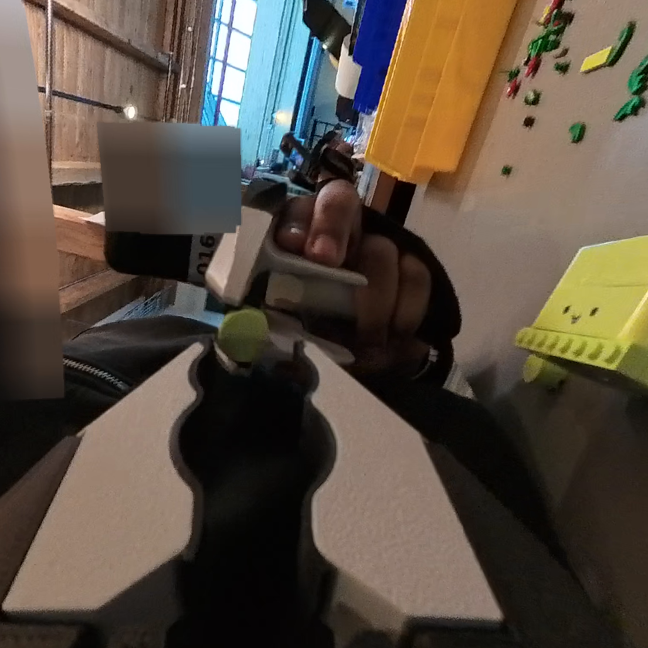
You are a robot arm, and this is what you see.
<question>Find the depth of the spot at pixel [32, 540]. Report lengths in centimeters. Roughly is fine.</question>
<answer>6 centimeters.</answer>
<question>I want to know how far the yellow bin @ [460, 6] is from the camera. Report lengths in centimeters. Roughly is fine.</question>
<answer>56 centimeters.</answer>
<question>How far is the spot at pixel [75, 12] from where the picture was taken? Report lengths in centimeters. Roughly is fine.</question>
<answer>379 centimeters.</answer>
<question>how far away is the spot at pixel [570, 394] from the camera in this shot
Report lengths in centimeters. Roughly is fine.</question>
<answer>23 centimeters.</answer>
